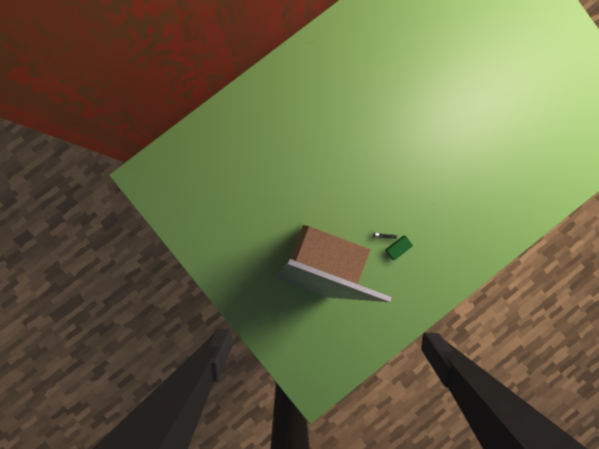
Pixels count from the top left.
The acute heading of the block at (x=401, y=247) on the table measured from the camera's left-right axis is 37°.
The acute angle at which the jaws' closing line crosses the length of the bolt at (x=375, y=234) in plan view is 5°.
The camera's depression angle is 88°.
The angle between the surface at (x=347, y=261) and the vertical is 90°.
